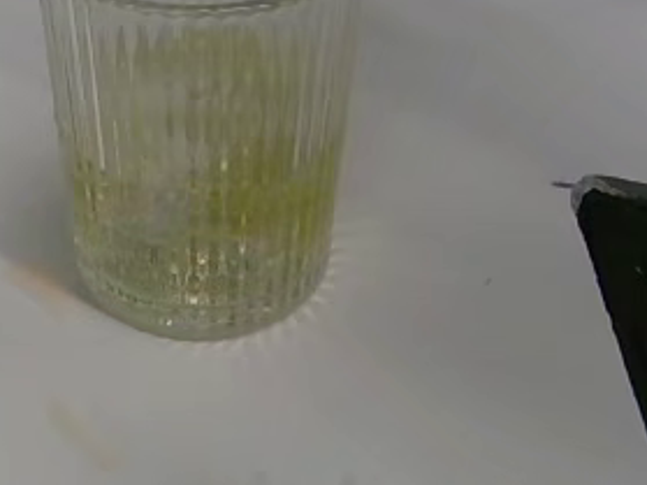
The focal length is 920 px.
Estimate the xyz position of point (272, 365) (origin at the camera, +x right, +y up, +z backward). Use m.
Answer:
(-0.012, -0.028, -0.220)

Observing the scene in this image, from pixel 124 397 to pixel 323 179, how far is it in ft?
0.220

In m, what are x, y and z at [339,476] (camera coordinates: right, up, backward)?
(0.003, -0.048, -0.201)

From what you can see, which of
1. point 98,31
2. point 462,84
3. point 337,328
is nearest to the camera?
point 98,31

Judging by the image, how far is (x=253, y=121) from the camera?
0.612 feet

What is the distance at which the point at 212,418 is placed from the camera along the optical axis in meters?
0.208

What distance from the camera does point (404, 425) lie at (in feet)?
0.694

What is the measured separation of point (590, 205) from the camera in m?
0.102

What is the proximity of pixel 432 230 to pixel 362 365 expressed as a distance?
0.049 meters

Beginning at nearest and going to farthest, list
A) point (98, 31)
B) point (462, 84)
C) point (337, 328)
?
point (98, 31) < point (337, 328) < point (462, 84)

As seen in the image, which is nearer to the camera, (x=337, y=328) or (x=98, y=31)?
(x=98, y=31)

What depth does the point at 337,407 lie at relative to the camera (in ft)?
0.700

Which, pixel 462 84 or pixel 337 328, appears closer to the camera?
pixel 337 328

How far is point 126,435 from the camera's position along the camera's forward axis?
203 millimetres

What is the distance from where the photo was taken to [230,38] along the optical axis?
6.71 inches

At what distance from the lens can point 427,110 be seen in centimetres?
28.9

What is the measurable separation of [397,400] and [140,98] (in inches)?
3.53

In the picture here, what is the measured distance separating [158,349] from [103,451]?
0.029m

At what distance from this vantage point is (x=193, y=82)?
0.177 metres

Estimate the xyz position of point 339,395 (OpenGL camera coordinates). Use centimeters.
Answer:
(0.3, -3.4, -21.6)

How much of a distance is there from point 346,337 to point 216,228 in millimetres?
45
